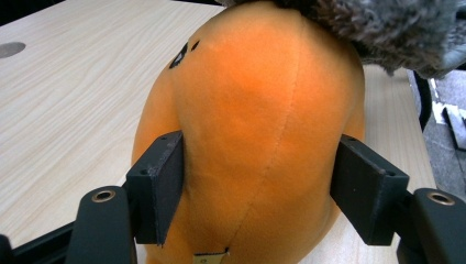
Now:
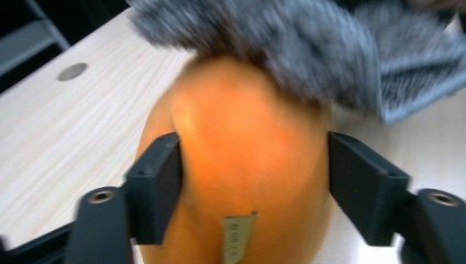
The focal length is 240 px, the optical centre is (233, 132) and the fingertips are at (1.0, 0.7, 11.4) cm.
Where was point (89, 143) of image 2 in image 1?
[23, 129]
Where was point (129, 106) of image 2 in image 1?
[77, 92]
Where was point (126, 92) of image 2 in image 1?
[76, 78]
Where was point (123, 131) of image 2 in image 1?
[69, 118]
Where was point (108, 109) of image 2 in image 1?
[50, 93]
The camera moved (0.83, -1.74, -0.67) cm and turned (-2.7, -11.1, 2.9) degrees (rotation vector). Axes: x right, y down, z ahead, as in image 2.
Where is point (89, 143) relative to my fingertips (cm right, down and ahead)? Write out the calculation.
Match in image 1: (23, 129)
Lens distortion: small
Corrected for the turn = (23, 129) rotated by (2.7, 11.1, -2.9) degrees = (94, 127)
Parallax in y = 127 - 143 = -16 px
Pixels from centre = 127 - 132 = -5 px
Depth = (focal length · move down - pixels from centre · move ahead) / parallax = (240 · (-1.74) - (-5) · (-0.67)) / (-16) = (-417.6 - 3.35) / (-16) = -420.95 / (-16) = 26.3 cm
Right of the camera ≈ -15.9 cm
Down from the camera ≈ 1.3 cm
Offset = (right, down, depth) - fingertips = (-15.9, 1.3, 26.3) - (1.0, 0.7, 11.4) = (-16.9, 0.6, 14.9) cm
Would closing now pinch that exact spot? no
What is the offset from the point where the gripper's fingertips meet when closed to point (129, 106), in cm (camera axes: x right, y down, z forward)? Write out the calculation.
Match in image 1: (77, 92)
Lens distortion: small
Corrected for the turn = (77, 92) rotated by (2.7, 11.1, -2.9) degrees = (134, 91)
Parallax in y = 91 - 106 = -15 px
Pixels from centre = 91 - 132 = -41 px
Depth = (focal length · move down - pixels from centre · move ahead) / parallax = (240 · (-1.74) - (-41) · (-0.67)) / (-15) = (-417.6 - 27.47) / (-15) = -445.07 / (-15) = 29.7 cm
Right of the camera = (x - centre x) · depth / focal length = (129 - 233) · 29.7 / 240 = -12.9 cm
Down from the camera = (y - centre y) · depth / focal length = (106 - 132) · 29.7 / 240 = -3.2 cm
Offset = (right, down, depth) - fingertips = (-12.9, -3.2, 29.7) - (1.0, 0.7, 11.4) = (-13.9, -3.9, 18.3) cm
Would closing now pinch that exact spot? no
